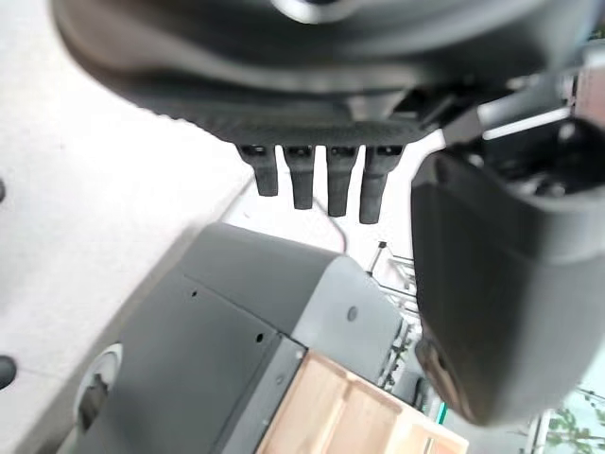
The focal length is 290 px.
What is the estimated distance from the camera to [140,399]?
0.393 metres

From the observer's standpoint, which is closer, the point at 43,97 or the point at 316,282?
the point at 316,282

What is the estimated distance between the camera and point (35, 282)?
471 mm

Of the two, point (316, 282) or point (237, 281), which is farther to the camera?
point (237, 281)

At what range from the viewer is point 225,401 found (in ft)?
1.062

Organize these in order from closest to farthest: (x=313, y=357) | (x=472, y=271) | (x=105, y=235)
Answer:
1. (x=472, y=271)
2. (x=313, y=357)
3. (x=105, y=235)

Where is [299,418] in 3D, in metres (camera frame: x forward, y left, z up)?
(0.320, 0.021, -0.202)

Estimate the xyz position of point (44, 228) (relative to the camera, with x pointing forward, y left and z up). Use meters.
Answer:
(0.470, 0.447, 0.012)

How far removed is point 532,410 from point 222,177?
2.249 feet

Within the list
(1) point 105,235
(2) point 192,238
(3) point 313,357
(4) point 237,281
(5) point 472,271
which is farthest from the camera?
(2) point 192,238

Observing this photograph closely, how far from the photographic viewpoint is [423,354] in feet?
0.297

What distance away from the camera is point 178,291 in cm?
50.4

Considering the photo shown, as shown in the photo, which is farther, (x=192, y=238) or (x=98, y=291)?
(x=192, y=238)

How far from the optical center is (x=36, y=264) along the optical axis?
469 mm

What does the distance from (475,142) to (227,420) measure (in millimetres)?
356

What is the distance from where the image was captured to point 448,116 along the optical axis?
56 millimetres

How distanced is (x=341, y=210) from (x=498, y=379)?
4.06 inches

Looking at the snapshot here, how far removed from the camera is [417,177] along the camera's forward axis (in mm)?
64

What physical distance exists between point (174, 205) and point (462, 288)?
2.107ft

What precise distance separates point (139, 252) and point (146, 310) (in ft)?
0.412

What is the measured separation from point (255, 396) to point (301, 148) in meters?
0.303

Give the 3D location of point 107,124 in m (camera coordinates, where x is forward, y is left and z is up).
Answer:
(0.504, 0.368, 0.194)

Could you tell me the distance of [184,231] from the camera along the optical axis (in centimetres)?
63.0
